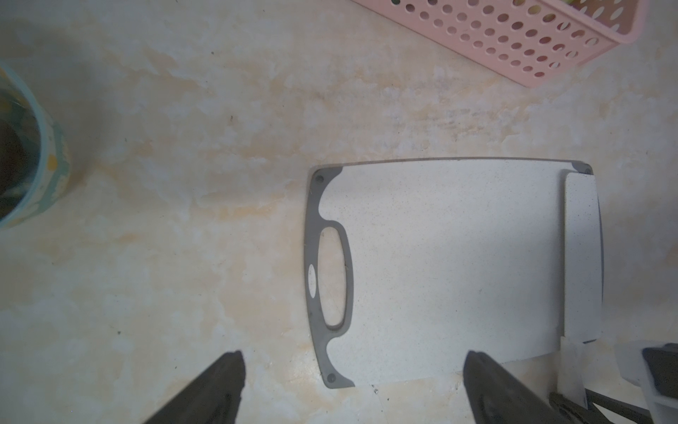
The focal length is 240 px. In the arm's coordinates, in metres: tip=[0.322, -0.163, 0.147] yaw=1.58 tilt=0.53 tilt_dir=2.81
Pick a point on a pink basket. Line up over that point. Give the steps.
Pink basket: pixel (513, 36)
Spot straight below the gripper: (316, 279)
Gap right in the image ≈ 0.168 m
Gap up in the image ≈ 0.200 m
Image right, in the arm's axes = (cos(yaw), sin(yaw)) = (cos(1.58), sin(1.58)) = (-0.009, 1.000)
Image up, in the arm's axes = (-sin(yaw), cos(yaw)) = (-1.000, -0.009)
Move = gap right * image right + gap up * image up = 0.168 * (-0.009, 1.000) + 0.200 * (-1.000, -0.009) = (-0.202, 0.166) m
New position = tip + move = (0.322, -0.163) + (-0.202, 0.166) = (0.120, 0.003) m
Length of the move = sqrt((-0.202)^2 + 0.166^2) = 0.261 m
Lined up to begin with (within 0.02 m)? 0.261 >= 0.02, so no
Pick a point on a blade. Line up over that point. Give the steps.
Blade: pixel (582, 257)
Spot straight below the gripper: (316, 279)
Gap right in the image ≈ 0.309 m
Gap up in the image ≈ 0.010 m
Image right, in the arm's axes = (cos(yaw), sin(yaw)) = (cos(1.58), sin(1.58)) = (-0.009, 1.000)
Image up, in the arm's axes = (-sin(yaw), cos(yaw)) = (-1.000, -0.009)
Move = gap right * image right + gap up * image up = 0.309 * (-0.009, 1.000) + 0.010 * (-1.000, -0.009) = (-0.013, 0.309) m
New position = tip + move = (0.322, -0.163) + (-0.013, 0.309) = (0.309, 0.146) m
Length of the move = sqrt((-0.013)^2 + 0.309^2) = 0.309 m
Lined up to begin with (within 0.02 m)? 0.309 >= 0.02, so no
